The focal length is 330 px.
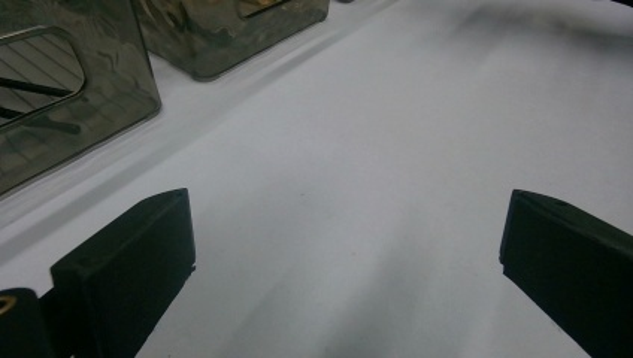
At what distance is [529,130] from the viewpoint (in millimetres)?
224

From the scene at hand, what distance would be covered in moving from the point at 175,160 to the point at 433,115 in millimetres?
166

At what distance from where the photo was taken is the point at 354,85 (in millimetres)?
232

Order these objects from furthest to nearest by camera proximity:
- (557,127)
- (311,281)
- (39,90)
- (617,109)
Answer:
(617,109), (557,127), (39,90), (311,281)

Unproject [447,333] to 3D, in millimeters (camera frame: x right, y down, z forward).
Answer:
(52, 61, 128)

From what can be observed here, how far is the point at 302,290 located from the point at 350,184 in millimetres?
63

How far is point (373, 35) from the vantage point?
28.6 centimetres

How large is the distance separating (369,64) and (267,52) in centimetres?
7.9

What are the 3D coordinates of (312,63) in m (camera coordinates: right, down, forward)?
(-0.003, -0.087, 0.244)

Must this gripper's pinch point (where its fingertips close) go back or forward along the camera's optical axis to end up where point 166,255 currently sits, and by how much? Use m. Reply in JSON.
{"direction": "back", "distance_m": 0.038}

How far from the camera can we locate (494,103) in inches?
9.45

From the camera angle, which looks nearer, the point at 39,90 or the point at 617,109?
the point at 39,90

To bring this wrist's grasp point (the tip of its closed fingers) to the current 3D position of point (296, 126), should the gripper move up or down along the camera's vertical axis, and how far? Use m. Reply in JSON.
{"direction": "up", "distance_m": 0.040}

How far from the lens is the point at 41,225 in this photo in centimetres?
13.7

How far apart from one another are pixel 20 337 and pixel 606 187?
0.27 m

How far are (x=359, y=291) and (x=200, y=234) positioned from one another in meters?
0.07

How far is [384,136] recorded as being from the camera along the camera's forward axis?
20.1 cm

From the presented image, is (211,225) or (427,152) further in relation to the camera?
(427,152)

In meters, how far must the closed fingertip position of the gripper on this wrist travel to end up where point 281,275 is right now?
0.05

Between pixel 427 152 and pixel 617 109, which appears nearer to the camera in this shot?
pixel 427 152

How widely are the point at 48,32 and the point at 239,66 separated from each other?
117mm

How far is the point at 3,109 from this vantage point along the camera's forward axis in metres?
0.17

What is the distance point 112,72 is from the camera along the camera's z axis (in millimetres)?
153

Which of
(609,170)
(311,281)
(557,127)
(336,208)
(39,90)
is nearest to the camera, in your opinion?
(311,281)

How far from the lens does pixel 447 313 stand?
0.13 metres

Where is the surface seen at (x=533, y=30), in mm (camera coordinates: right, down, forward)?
(227, -155, 335)

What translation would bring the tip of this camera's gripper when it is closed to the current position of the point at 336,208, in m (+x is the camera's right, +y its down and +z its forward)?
(0.000, 0.007, 0.048)
